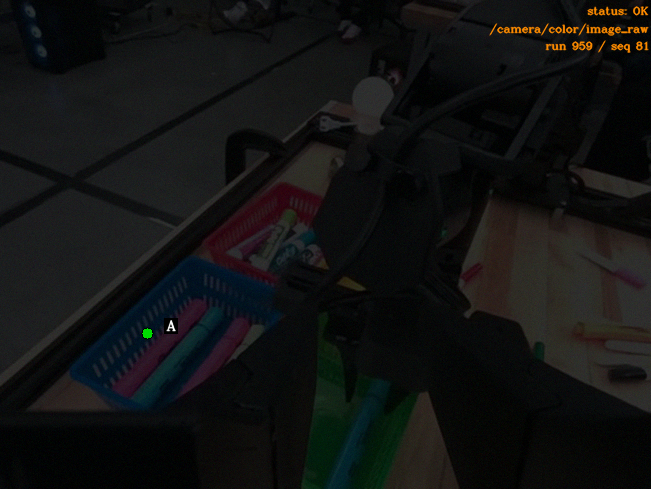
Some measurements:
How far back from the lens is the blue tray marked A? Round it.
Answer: 15 in
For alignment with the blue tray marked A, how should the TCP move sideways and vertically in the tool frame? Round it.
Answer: left by 7 in / down by 6 in
